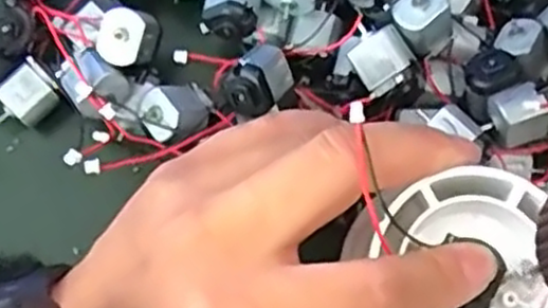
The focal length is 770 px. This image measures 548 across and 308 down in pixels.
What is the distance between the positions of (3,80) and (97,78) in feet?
0.14

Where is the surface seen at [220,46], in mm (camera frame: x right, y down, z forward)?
(-21, -43, 308)

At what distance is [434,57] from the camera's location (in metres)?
0.27

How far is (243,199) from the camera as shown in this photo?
0.19 metres

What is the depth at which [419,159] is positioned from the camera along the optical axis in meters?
0.19

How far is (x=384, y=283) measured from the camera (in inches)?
6.70

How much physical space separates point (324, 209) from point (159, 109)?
0.336 feet

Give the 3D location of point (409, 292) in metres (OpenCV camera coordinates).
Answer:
(0.031, 0.031, 0.172)

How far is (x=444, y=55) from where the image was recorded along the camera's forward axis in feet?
0.90

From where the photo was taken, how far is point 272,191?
0.18m

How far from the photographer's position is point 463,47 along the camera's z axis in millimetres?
276

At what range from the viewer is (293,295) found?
0.559ft

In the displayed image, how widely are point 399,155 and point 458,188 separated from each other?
0.072 ft

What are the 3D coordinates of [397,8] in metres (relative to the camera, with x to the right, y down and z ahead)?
(0.042, -0.050, 0.262)

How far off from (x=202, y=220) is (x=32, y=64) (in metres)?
0.13

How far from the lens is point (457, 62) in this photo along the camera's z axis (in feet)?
0.90

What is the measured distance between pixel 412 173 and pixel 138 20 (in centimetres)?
12.0
